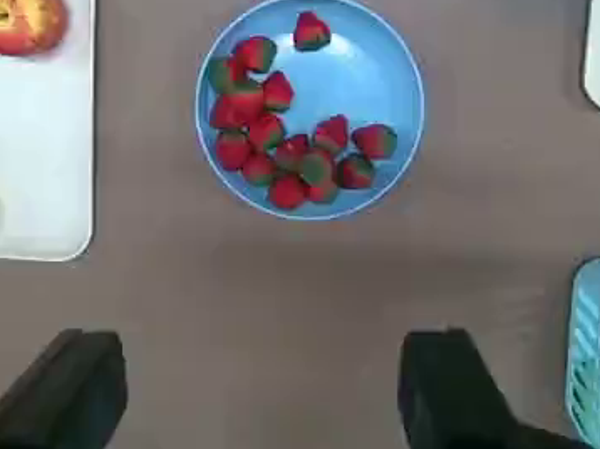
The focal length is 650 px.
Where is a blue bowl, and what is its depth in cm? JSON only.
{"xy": [364, 79], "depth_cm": 57.8}
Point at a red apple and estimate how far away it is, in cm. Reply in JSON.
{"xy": [19, 17], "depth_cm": 51.8}
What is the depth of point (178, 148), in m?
0.593
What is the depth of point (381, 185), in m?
0.576
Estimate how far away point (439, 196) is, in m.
0.601
